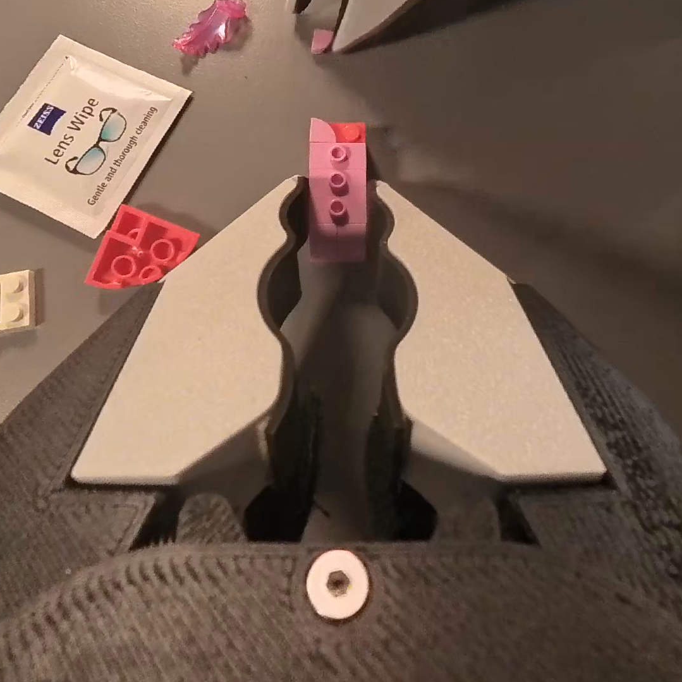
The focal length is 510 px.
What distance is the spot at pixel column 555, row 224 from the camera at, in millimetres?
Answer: About 148 mm.
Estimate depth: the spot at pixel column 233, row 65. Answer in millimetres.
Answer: About 152 mm.
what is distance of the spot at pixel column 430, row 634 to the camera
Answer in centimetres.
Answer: About 5.3 cm.
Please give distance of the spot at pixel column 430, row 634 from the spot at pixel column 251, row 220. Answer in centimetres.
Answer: About 8.3 cm.
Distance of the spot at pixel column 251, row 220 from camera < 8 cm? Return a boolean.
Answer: False
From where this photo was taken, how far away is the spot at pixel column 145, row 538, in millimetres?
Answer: About 64 mm.
